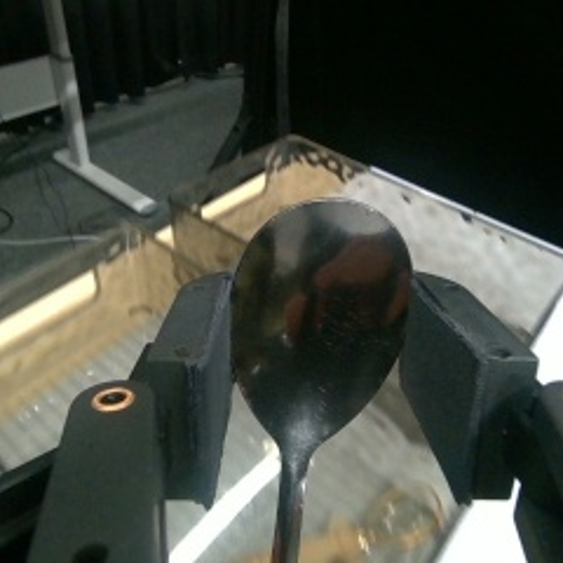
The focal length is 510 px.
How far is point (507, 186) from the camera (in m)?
0.944
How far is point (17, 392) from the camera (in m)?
0.323
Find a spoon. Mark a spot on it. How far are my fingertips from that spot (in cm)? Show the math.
Where the fingertips would meet: pixel (315, 315), depth ≈ 11.4 cm
Spoon: pixel (322, 277), depth ≈ 9.4 cm
Forward = object depth − fingertip depth = 9.4 − 11.4 = -2.0 cm
Right of the fingertips ≈ 0.0 cm
Down from the fingertips ≈ -0.8 cm
Total distance = √(forward² + right² + down²) = √((-2.0)² + 0.0² + (-0.8)²) = 2.2 cm
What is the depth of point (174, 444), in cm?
7.3
